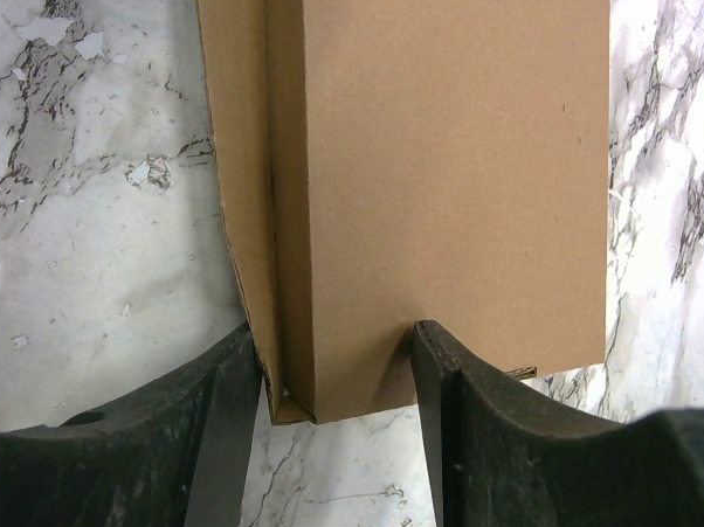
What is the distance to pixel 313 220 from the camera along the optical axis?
13.2cm

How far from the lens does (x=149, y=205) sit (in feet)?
0.470

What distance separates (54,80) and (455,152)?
122 millimetres

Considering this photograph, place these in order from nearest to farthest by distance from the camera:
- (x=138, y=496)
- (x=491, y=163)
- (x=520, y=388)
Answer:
1. (x=138, y=496)
2. (x=520, y=388)
3. (x=491, y=163)

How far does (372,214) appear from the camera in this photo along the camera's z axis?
140 mm

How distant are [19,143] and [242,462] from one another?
0.107 m

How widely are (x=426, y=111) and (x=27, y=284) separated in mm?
129

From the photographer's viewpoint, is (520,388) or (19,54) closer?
(520,388)

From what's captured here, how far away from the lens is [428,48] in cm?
14.6

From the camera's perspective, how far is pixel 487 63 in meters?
0.156

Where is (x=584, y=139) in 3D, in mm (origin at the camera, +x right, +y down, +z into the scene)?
(90, -48, 177)

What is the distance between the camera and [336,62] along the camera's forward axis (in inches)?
5.23

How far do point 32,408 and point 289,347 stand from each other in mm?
76

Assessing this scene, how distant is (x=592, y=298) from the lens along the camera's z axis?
7.23 inches

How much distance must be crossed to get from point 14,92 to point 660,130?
0.948 feet

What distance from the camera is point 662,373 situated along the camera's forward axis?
25.9 centimetres

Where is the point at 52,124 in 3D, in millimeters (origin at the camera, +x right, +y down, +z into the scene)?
(-86, -40, 132)

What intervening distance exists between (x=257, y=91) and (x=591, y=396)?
0.216 meters

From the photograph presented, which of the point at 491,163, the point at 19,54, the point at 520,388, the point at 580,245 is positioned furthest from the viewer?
the point at 580,245

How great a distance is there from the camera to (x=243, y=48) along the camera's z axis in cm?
14.3

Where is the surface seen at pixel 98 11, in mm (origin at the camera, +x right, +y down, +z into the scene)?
(-74, -74, 136)

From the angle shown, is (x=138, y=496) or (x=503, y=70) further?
(x=503, y=70)

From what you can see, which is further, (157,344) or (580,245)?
(580,245)
